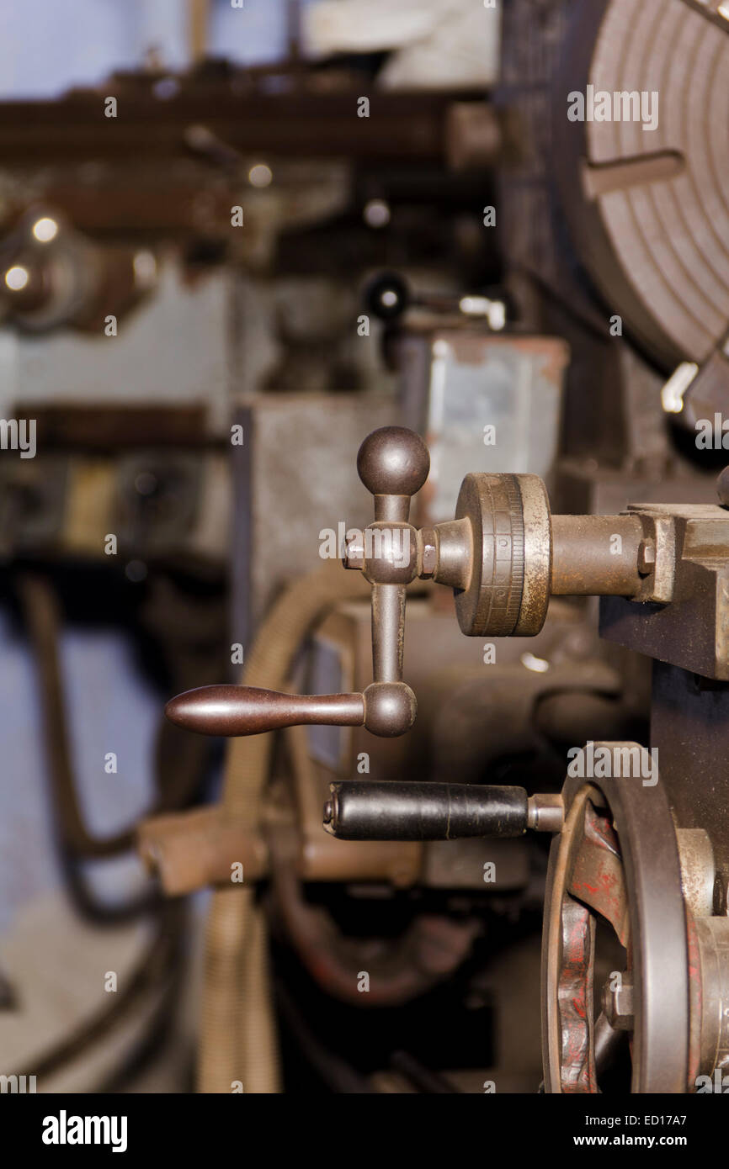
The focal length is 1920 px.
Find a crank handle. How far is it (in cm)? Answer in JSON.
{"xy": [291, 710], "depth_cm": 82.9}
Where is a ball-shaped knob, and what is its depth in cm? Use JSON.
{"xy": [393, 462], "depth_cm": 82.5}
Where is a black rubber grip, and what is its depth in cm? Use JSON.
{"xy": [423, 810], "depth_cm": 84.1}
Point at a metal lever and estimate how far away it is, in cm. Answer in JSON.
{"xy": [387, 579], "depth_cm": 82.0}
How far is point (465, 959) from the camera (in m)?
1.26
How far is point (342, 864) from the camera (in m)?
1.22
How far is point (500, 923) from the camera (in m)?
1.24
